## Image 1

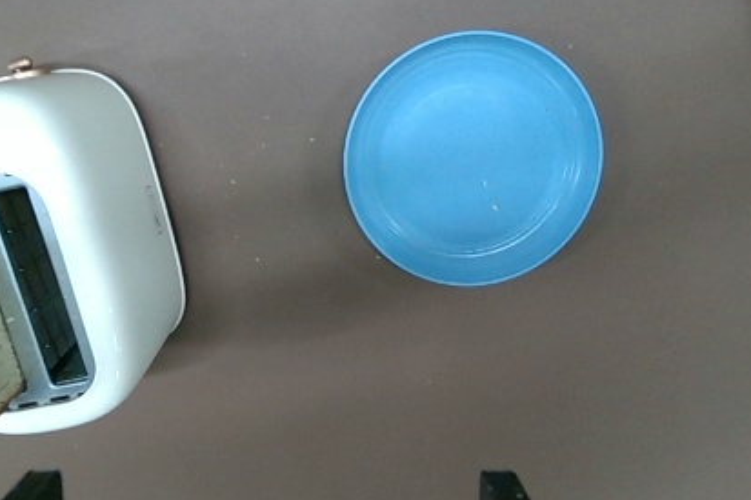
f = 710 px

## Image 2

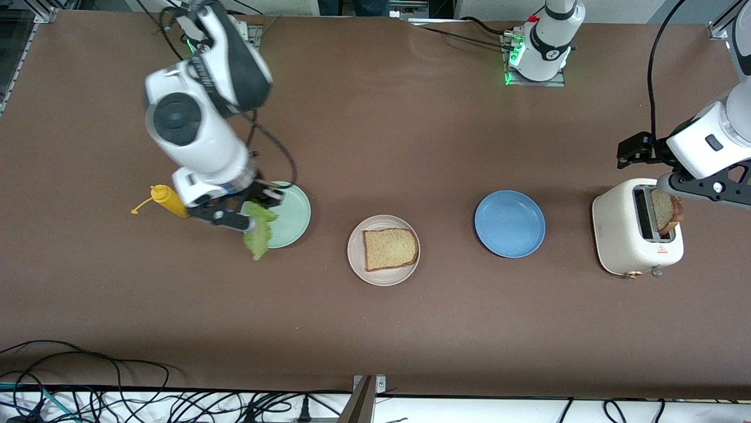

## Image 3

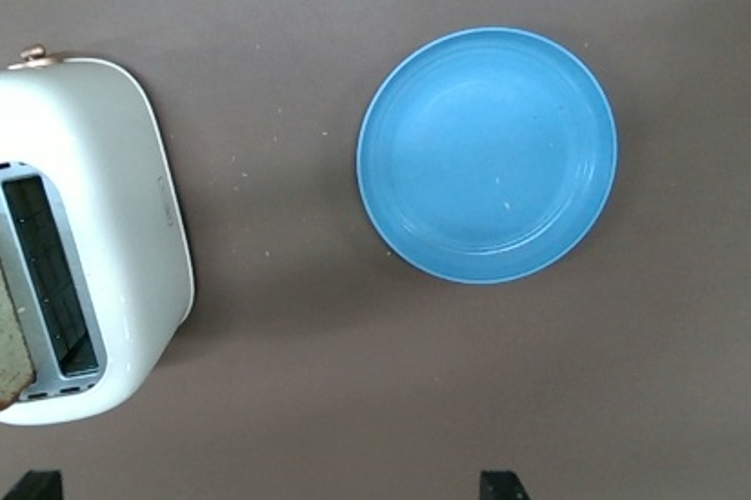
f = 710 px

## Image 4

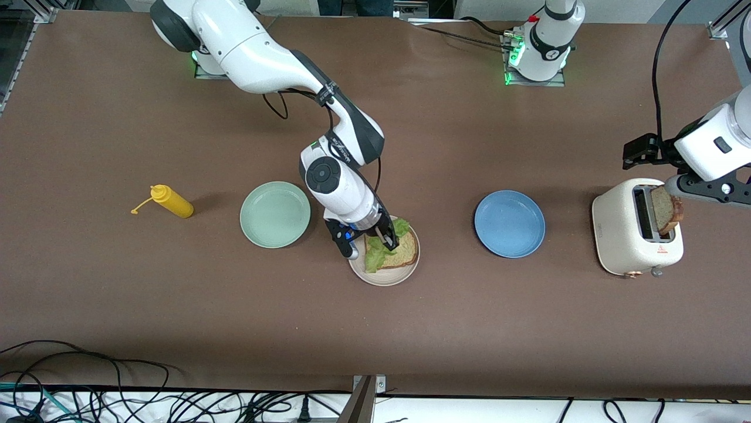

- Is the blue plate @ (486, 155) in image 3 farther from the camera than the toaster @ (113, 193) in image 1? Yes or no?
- Yes
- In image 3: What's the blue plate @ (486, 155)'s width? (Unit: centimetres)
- Around 19.8 centimeters
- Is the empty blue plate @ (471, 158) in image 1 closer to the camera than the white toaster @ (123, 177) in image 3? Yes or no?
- No
